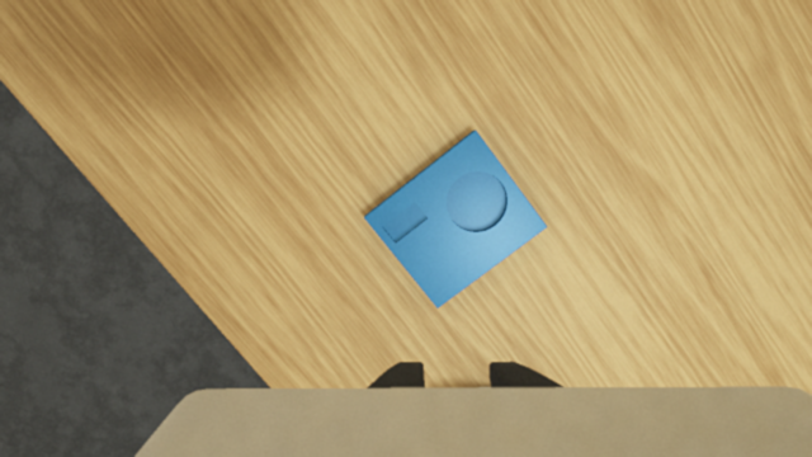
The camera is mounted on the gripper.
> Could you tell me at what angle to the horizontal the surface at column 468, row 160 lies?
0°
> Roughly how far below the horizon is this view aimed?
79°
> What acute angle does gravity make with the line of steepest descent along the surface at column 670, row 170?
90°
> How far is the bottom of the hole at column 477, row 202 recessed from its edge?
0.6 centimeters
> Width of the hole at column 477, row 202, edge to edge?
4.6 centimeters
